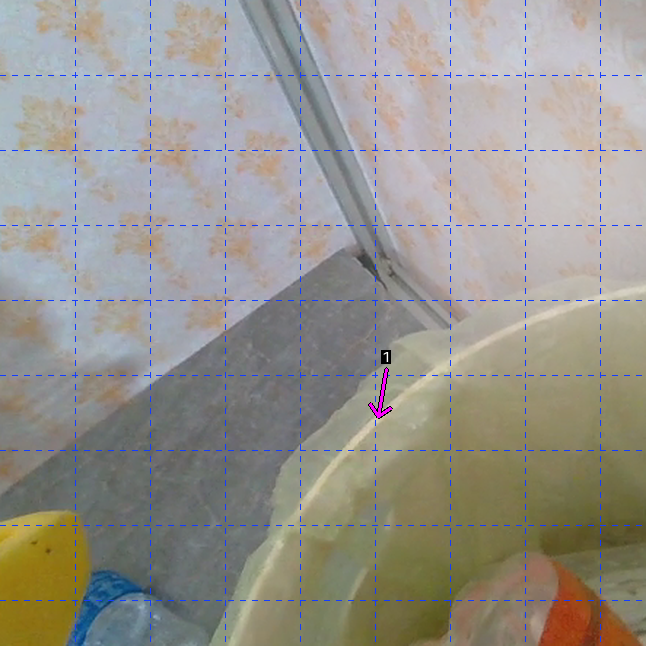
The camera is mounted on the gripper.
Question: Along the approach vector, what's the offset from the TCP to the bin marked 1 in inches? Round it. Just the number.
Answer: 3

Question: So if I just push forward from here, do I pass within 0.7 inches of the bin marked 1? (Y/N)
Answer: N

